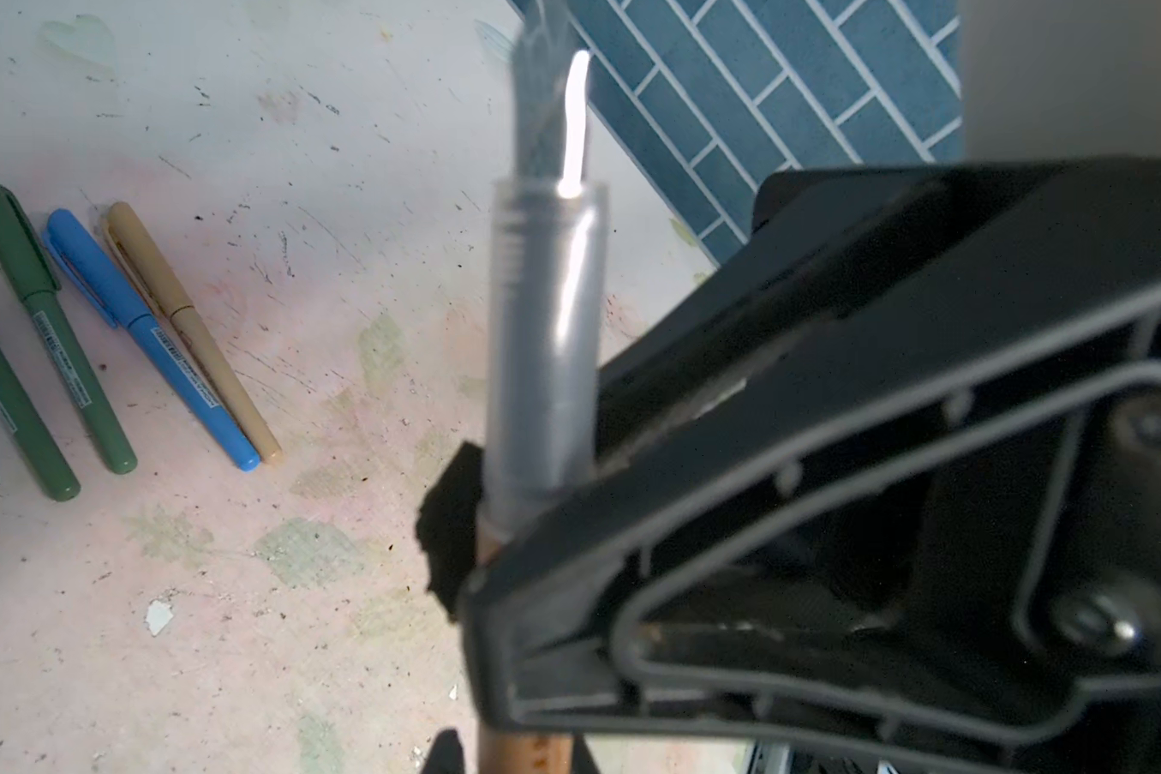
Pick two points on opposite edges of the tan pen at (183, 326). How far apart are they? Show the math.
Physical size ~ 13.8 cm
Edges: (108, 210), (272, 464)
Size in pixels = sqrt((272 - 108)**2 + (464 - 210)**2) = 302 px
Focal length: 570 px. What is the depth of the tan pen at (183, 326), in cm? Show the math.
Depth = focal length * physical size / size in pixels = 570 * 13.8 / 302 = 26.0 cm
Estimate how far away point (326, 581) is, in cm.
27.7
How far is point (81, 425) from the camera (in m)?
0.248
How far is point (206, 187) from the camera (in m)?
0.320
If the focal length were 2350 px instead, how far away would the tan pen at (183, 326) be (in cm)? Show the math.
Depth = focal length * physical size / size in pixels = 2350 * 13.8 / 302 = 107.4 cm
